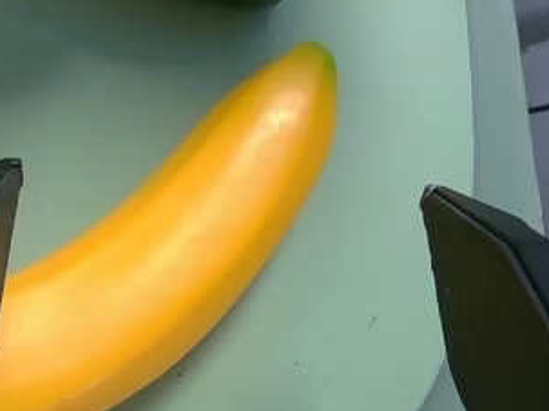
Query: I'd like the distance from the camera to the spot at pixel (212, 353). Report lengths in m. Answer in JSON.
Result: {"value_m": 0.186}
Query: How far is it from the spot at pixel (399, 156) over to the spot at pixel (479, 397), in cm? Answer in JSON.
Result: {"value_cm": 10.6}
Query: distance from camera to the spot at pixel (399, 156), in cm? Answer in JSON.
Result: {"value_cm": 20.7}
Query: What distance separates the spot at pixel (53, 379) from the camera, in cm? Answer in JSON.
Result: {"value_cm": 14.9}
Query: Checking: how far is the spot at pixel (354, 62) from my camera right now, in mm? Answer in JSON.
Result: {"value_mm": 210}
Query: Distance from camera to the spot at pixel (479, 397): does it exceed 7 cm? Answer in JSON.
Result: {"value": true}
